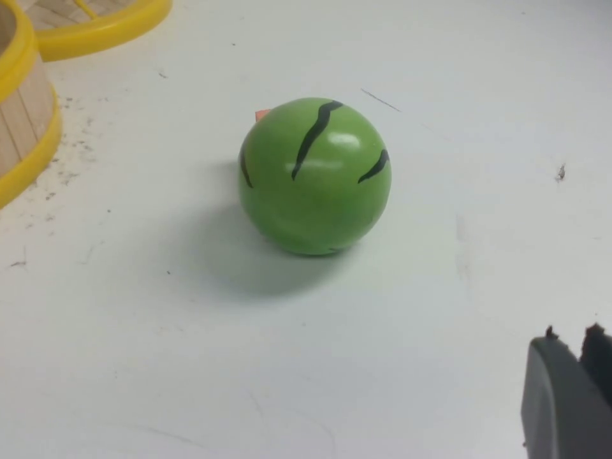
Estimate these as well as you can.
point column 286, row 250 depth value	0.292 meters.
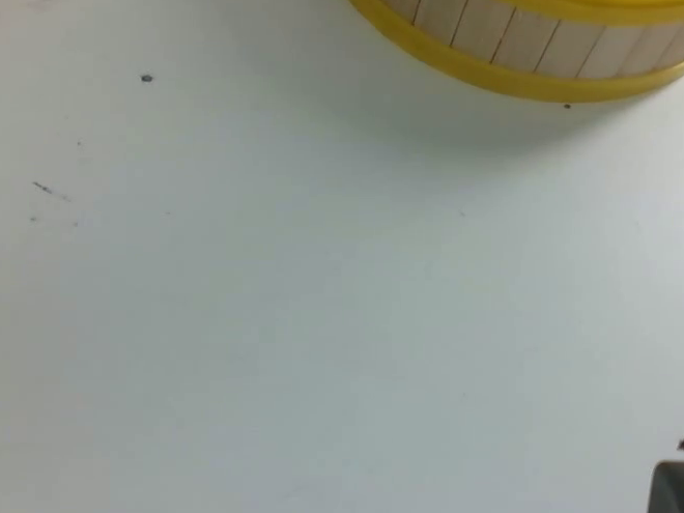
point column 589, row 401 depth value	0.351 meters.
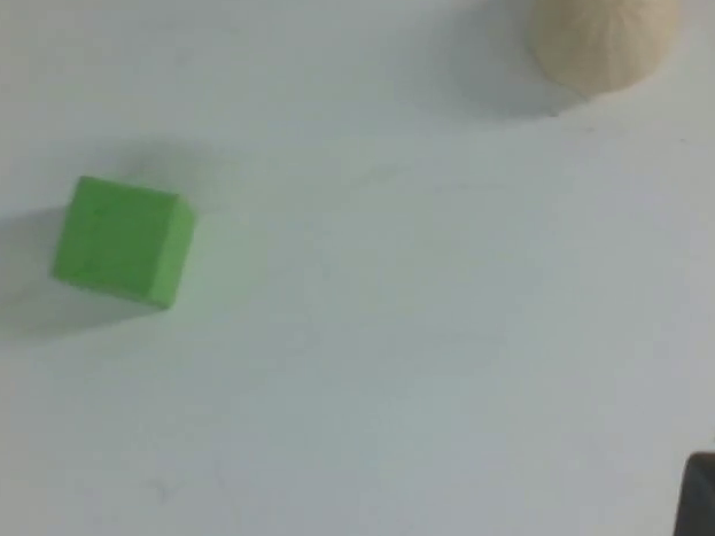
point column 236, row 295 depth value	0.369 meters.
